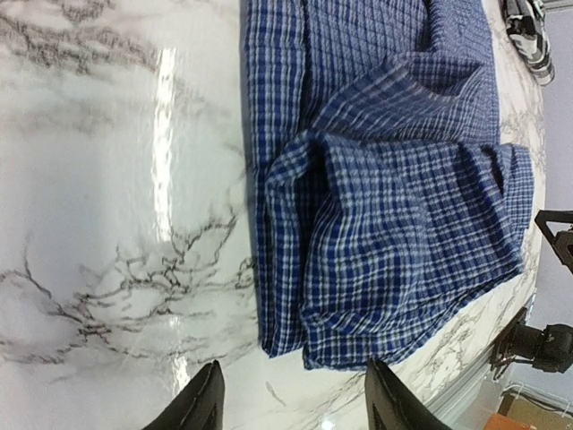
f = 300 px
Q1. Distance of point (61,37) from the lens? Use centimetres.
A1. 8.2 centimetres

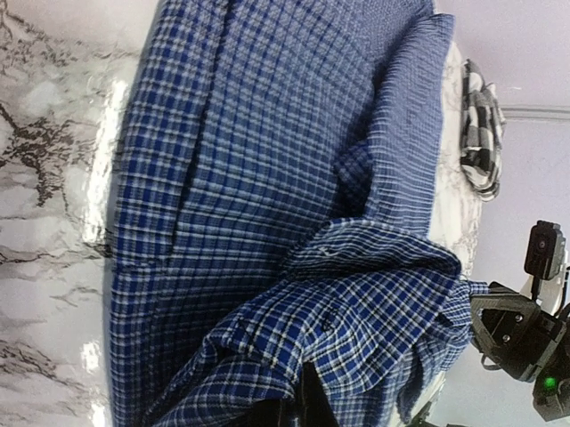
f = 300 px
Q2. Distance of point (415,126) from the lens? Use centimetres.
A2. 22.4 centimetres

